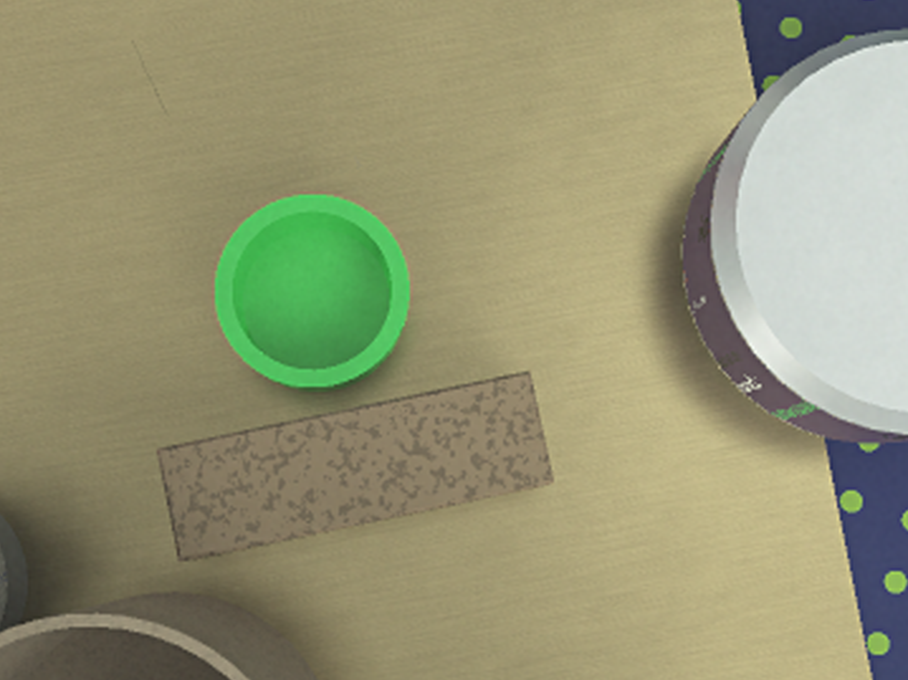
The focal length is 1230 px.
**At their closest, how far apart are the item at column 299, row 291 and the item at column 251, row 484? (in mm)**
6 millimeters

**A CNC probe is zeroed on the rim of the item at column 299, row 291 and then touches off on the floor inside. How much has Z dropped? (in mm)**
13 millimeters

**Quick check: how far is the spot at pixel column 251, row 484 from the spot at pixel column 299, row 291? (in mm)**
49 millimeters

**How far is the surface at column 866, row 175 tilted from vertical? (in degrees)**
90 degrees

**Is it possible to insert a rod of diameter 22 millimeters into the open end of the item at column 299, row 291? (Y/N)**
Y

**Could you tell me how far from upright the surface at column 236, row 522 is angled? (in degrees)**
90 degrees

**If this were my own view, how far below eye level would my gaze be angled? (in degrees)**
81 degrees

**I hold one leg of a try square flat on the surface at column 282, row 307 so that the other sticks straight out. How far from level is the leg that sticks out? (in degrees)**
90 degrees

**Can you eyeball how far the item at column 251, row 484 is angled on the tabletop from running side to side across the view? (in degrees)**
12 degrees

